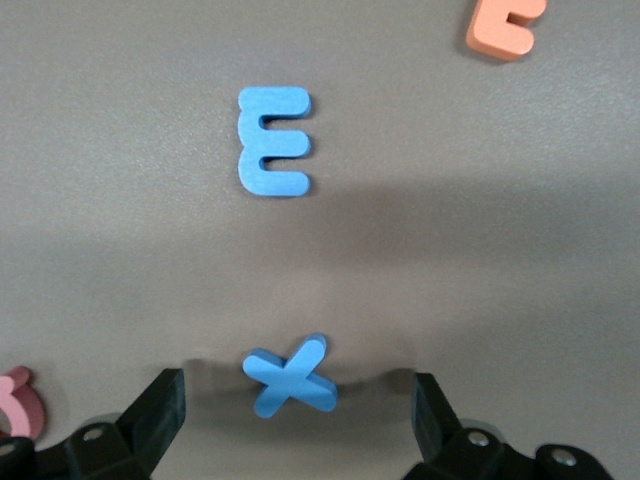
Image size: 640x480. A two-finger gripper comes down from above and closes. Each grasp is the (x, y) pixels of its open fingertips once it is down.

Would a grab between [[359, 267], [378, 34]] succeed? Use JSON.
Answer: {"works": false, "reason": "misses"}

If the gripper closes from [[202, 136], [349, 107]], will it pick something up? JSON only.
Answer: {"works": true}

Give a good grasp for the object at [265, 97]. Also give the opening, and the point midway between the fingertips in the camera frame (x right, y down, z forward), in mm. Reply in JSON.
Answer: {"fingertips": [[209, 141], [341, 144]], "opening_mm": 47, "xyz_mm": [-17, -36, 136]}

